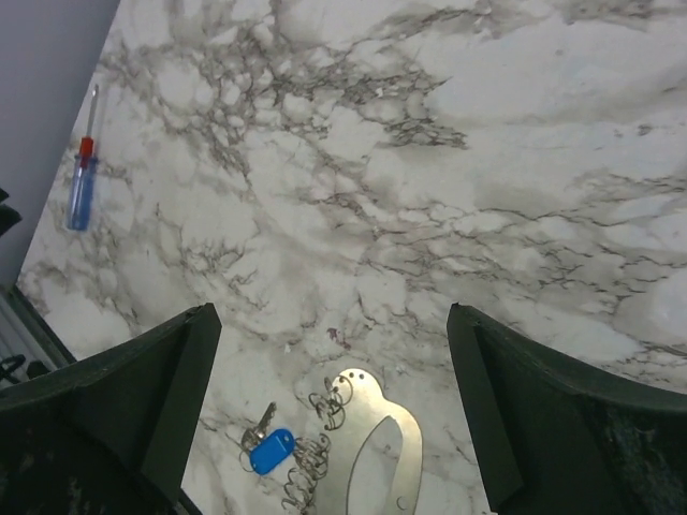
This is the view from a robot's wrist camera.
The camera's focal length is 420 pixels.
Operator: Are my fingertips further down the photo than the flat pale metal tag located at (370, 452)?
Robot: no
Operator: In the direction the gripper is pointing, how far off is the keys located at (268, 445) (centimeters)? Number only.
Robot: 2.5
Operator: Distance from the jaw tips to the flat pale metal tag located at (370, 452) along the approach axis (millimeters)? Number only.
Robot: 8
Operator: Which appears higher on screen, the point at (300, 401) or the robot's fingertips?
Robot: the robot's fingertips
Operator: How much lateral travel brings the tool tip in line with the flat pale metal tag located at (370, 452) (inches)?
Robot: right by 0.9
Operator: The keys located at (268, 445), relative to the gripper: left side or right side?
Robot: left
